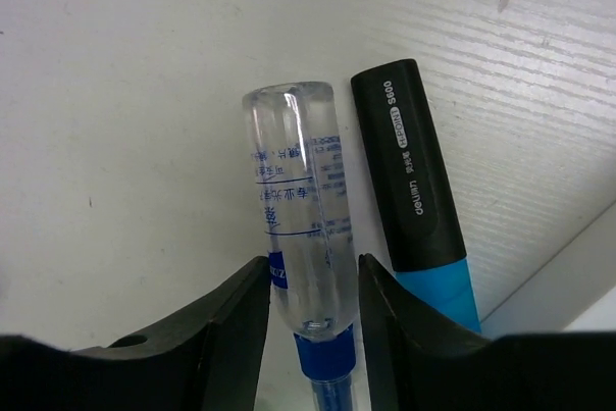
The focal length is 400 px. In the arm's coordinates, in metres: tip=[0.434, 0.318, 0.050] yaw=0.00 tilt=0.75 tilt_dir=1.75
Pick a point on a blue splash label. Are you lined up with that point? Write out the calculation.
Blue splash label: at (277, 268)
Going straight down, the gripper lands at: (314, 263)
Error right in the image ≈ -0.008 m
Error up in the image ≈ 0.003 m
Image right, in the arm's axes = (cos(yaw), sin(yaw)) = (cos(0.00), sin(0.00)) = (1.000, 0.000)
Image up, in the arm's axes = (-sin(yaw), cos(yaw)) = (0.000, 1.000)
Move = error right × image right + error up × image up = -0.008 × (1.000, 0.000) + 0.003 × (0.000, 1.000) = (-0.008, 0.003) m
New position = tip + move = (0.434, 0.318) + (-0.008, 0.003) = (0.426, 0.321) m
Distance to move = √((-0.008)² + 0.003²) = 0.009 m
Lined up (within 0.02 m)? 0.009 < 0.02, so yes
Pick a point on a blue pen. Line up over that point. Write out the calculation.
Blue pen: at (426, 249)
Going straight down, the gripper lands at: (314, 263)
Error right in the image ≈ 0.041 m
Error up in the image ≈ 0.006 m
Image right, in the arm's axes = (cos(yaw), sin(yaw)) = (cos(0.00), sin(0.00)) = (1.000, 0.000)
Image up, in the arm's axes = (-sin(yaw), cos(yaw)) = (0.000, 1.000)
Move = error right × image right + error up × image up = 0.041 × (1.000, 0.000) + 0.006 × (0.000, 1.000) = (0.041, 0.006) m
New position = tip + move = (0.434, 0.318) + (0.041, 0.006) = (0.475, 0.324) m
Distance to move = √(0.041² + 0.006²) = 0.041 m
Lined up already (within 0.02 m)? 0.041 ≥ 0.02, so no
